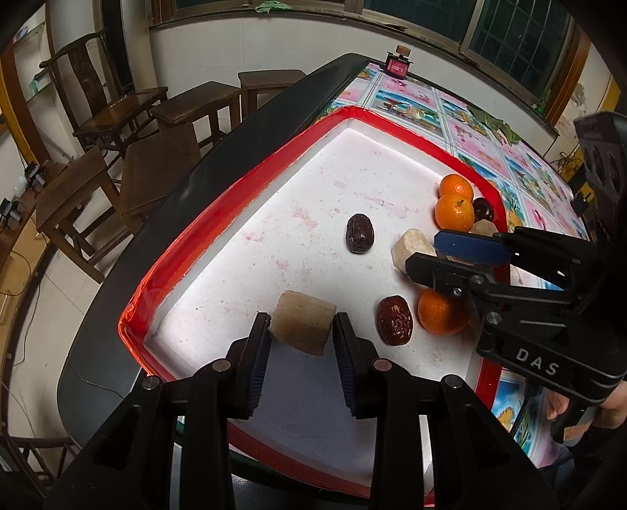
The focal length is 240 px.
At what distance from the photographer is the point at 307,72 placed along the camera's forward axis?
1.09 m

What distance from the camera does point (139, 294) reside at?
0.325 ft

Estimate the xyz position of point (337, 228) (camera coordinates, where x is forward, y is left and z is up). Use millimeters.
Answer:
(171, -26, 20)

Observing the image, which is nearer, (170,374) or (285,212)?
(170,374)

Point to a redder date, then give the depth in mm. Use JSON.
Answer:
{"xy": [395, 320], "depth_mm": 124}

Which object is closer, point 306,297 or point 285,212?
point 306,297

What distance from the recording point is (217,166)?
19.8cm

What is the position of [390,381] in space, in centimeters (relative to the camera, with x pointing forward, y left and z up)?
(6.8, -2.9, -4.1)

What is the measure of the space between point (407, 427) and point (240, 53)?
1676 millimetres

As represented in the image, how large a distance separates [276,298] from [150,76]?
6.279 feet

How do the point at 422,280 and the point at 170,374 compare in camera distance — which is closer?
the point at 170,374

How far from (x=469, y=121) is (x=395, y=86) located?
0.19 metres

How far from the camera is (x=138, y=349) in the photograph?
9.0 centimetres

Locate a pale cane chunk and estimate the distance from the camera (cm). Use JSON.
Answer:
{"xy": [304, 328], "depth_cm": 10.7}

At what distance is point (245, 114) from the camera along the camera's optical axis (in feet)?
3.53

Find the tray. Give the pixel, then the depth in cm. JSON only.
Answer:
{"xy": [243, 184], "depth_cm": 14.7}

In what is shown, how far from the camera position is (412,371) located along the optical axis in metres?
0.12

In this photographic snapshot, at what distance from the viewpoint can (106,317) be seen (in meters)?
0.12

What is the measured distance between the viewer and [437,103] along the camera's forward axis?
1.280 feet

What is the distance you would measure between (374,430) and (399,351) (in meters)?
0.05
